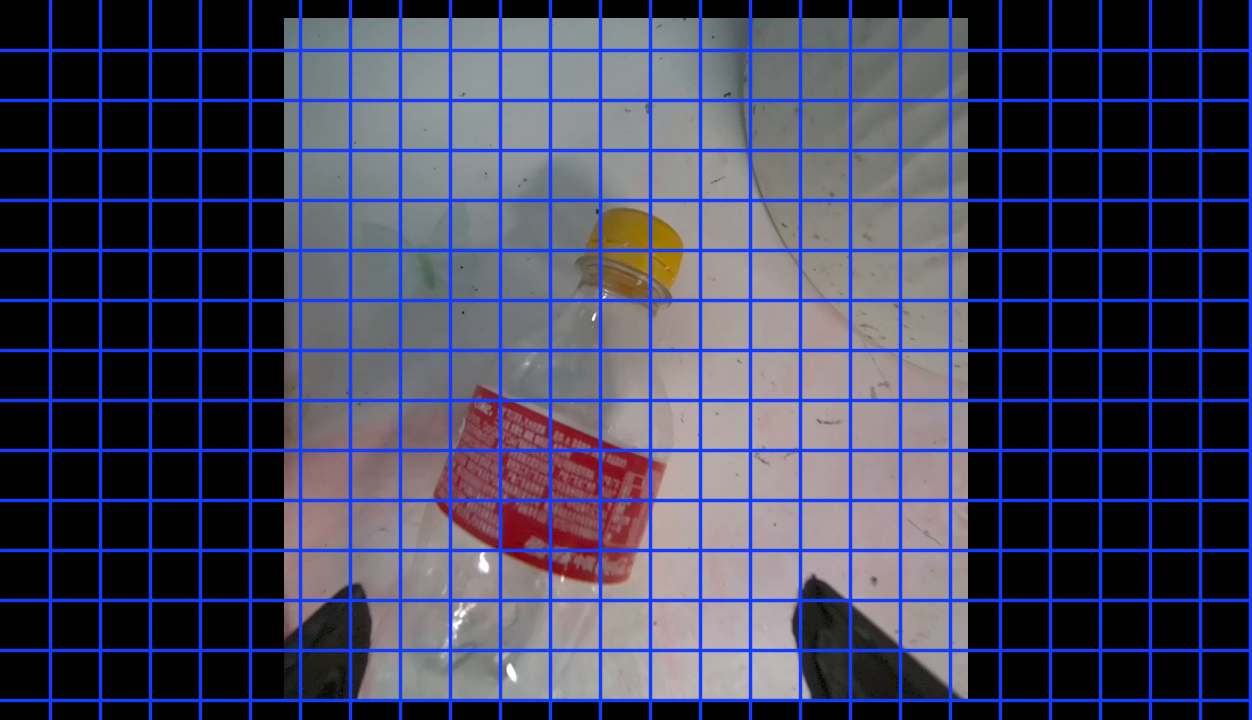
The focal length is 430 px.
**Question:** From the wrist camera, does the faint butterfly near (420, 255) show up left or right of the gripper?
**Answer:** left

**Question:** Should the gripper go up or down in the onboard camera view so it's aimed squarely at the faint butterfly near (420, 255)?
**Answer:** up

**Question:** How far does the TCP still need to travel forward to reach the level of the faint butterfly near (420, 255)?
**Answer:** 100 millimetres

